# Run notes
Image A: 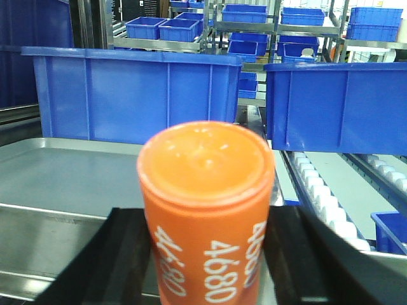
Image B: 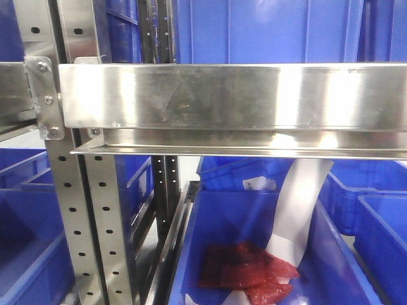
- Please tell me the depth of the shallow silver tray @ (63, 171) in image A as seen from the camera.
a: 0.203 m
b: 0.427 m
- b: 0.427 m
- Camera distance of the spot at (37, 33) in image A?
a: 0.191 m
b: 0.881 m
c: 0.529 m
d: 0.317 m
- b: 0.881 m
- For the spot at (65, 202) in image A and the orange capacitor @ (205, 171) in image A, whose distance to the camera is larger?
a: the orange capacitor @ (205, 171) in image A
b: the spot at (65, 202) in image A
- b: the spot at (65, 202) in image A
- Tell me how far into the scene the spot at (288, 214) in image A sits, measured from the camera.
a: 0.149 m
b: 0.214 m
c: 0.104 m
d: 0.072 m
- c: 0.104 m
